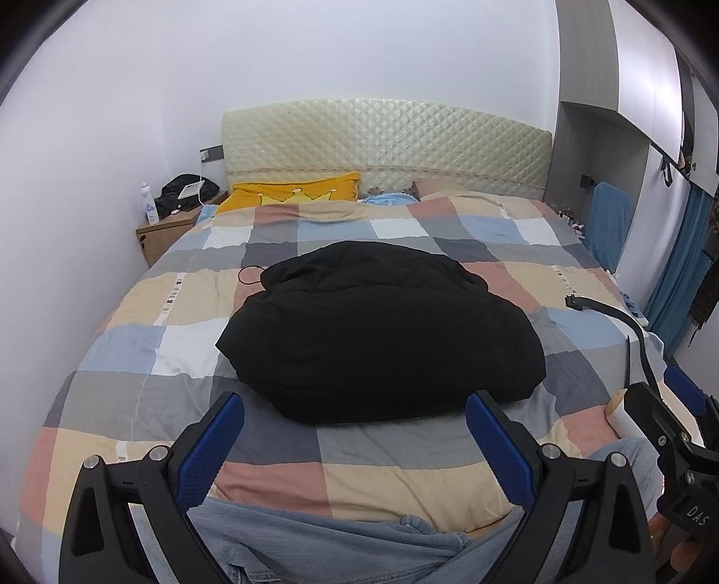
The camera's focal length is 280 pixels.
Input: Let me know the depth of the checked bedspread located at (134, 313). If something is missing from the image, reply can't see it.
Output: 23.3 in
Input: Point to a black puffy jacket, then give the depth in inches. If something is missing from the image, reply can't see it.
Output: (377, 331), 14.4 in
